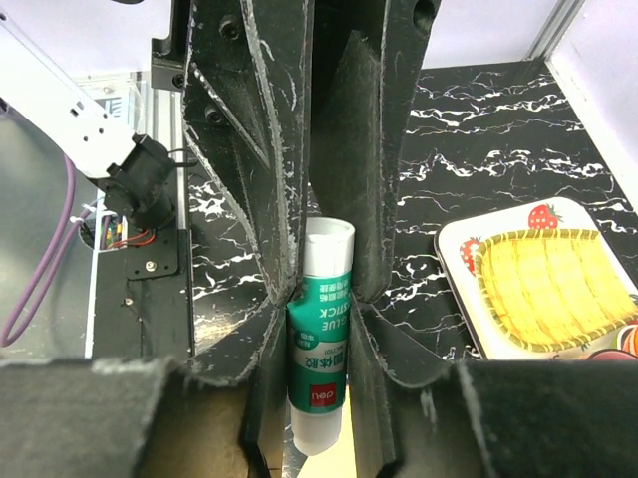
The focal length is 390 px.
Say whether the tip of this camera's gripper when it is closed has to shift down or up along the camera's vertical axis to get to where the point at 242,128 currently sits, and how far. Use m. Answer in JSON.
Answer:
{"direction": "up", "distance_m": 0.053}

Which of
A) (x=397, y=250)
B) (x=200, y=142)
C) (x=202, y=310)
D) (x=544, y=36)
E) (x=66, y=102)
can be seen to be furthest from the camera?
(x=544, y=36)

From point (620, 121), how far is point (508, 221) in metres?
0.296

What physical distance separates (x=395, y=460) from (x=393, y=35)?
100 mm

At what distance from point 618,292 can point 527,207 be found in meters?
0.169

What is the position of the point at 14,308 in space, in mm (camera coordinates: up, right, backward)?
(-85, -404, -506)

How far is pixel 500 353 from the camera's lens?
1.646ft

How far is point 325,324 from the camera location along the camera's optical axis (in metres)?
0.112

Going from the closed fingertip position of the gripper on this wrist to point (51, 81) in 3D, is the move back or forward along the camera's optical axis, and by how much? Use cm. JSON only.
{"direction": "forward", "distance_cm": 21.7}

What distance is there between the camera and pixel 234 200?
0.123m

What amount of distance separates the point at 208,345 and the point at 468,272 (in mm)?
367

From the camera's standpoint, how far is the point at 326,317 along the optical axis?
0.112 meters

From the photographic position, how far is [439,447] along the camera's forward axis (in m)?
0.044

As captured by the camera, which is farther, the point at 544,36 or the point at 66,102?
the point at 544,36

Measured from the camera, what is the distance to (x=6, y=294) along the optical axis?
0.514 meters

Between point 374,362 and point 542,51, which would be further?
point 542,51

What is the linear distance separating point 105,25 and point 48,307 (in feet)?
1.472

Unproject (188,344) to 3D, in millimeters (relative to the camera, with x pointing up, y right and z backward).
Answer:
(-129, -172, -499)

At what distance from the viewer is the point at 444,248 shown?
56.5cm

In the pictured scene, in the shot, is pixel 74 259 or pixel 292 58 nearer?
pixel 292 58

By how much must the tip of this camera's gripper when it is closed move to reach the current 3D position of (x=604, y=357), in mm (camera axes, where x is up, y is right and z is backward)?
(-100, 296, -254)

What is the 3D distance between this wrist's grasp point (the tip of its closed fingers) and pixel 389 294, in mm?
408

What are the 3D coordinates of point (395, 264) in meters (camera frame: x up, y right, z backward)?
(-0.030, 0.104, -0.562)

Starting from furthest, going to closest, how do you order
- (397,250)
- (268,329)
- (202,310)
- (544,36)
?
(544,36), (397,250), (202,310), (268,329)

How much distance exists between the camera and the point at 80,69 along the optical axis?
0.683 meters

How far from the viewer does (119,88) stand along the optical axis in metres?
0.685

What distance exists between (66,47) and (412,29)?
2.461 feet
